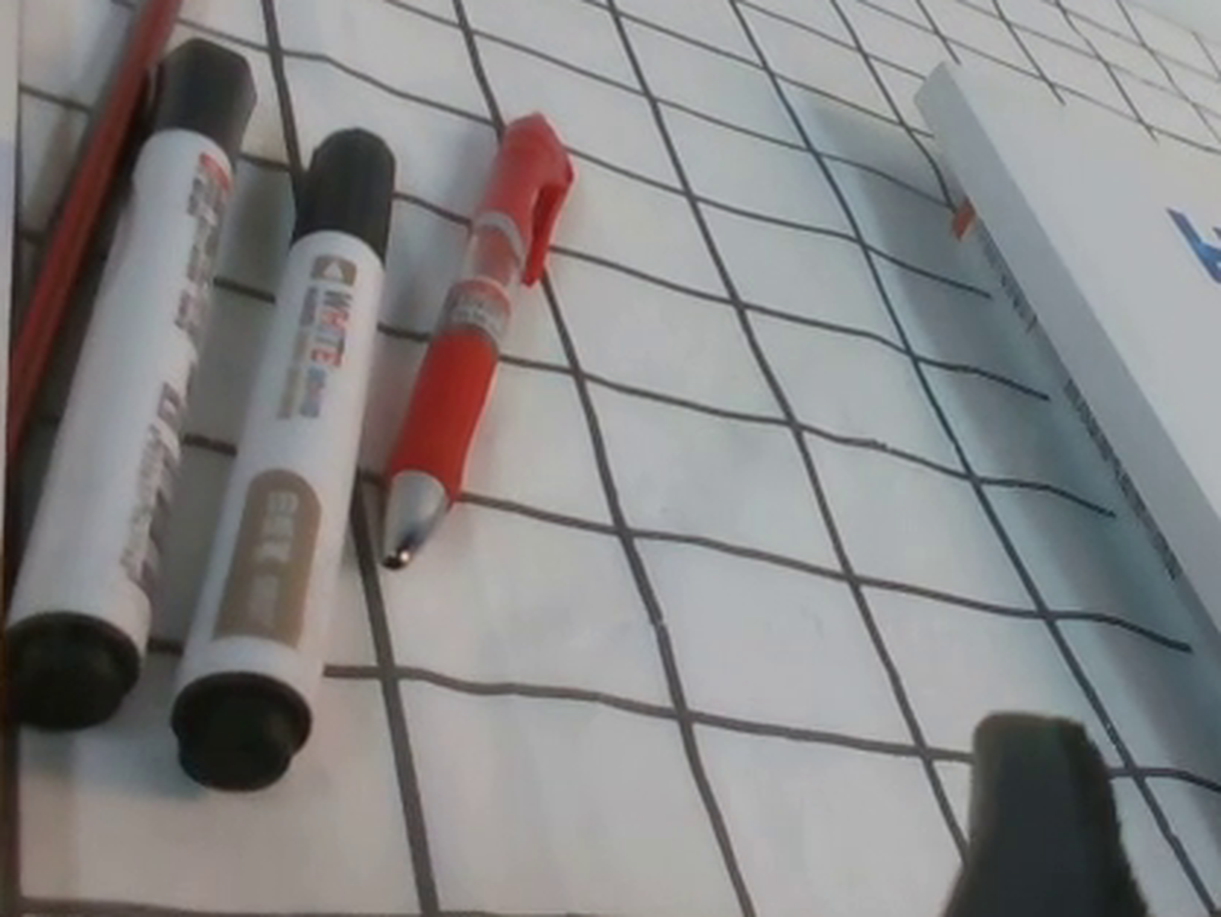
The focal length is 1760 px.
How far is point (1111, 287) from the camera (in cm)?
40.6
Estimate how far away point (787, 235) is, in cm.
40.6
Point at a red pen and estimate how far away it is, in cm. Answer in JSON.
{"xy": [509, 235], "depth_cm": 31.9}
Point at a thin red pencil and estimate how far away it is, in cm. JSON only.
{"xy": [89, 188], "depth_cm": 27.0}
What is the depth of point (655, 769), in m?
0.253
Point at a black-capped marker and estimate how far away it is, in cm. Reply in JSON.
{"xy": [249, 670], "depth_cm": 20.8}
